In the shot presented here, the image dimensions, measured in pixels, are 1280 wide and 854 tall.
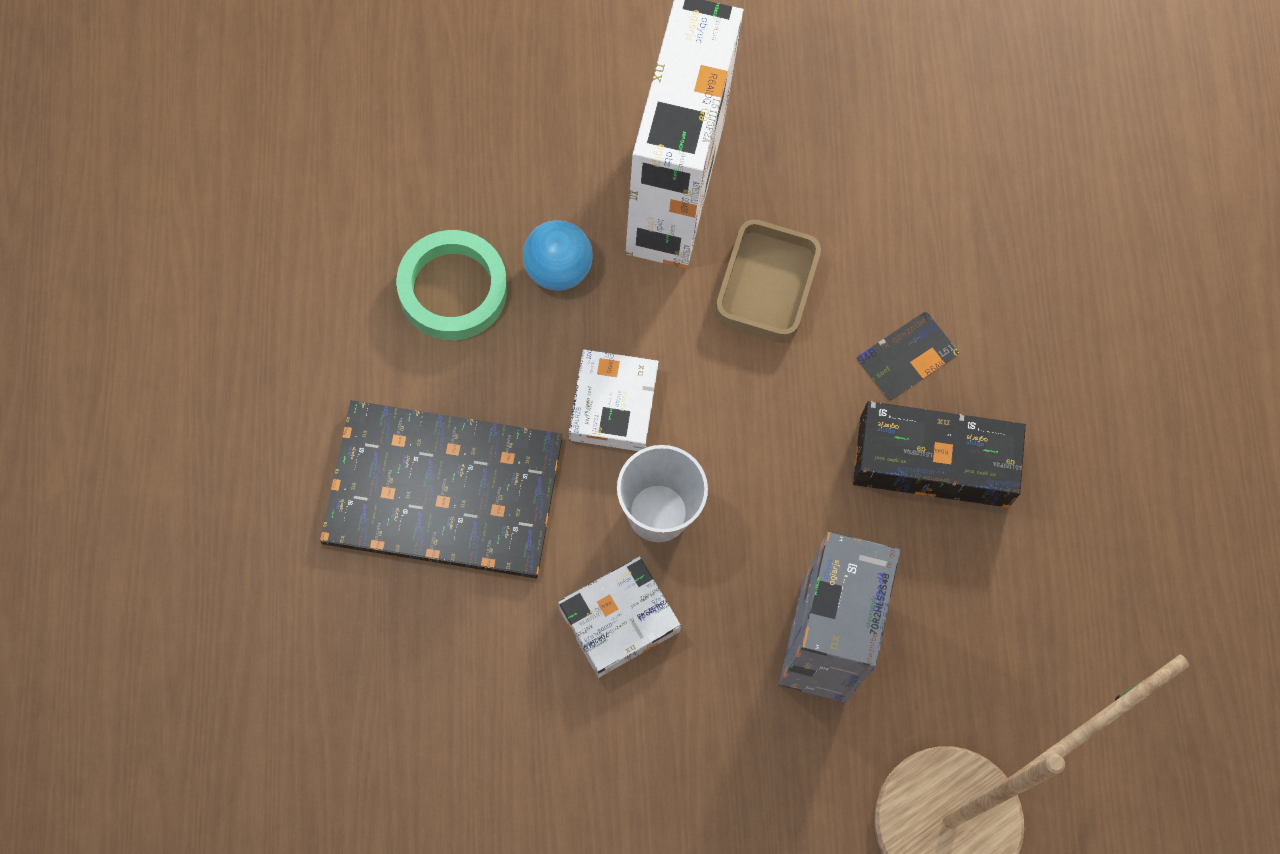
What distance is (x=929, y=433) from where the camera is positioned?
1699mm

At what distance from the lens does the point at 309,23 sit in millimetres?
1862

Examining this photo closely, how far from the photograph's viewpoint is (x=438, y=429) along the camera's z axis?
1719mm

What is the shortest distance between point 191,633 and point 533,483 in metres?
0.338

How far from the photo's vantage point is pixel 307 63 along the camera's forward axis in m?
1.848

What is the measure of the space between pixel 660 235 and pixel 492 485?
11.17 inches

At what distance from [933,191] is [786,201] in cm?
14.8

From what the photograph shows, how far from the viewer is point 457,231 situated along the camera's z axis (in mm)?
1771

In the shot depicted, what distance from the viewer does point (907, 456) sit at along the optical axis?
1691mm

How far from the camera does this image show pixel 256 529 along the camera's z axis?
169.6 centimetres

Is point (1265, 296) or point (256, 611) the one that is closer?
point (256, 611)

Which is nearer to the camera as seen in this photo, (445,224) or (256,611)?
(256,611)

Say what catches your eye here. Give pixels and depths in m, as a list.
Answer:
- box (681, 130): 1.599 m

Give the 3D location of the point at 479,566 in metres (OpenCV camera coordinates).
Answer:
(-0.147, 0.128, 1.681)

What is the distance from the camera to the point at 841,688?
1.613 metres

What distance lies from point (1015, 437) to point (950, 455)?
6.4 cm

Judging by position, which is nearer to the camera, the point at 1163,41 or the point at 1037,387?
the point at 1037,387

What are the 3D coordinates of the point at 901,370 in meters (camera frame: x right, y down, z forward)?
(0.252, -0.054, 1.768)
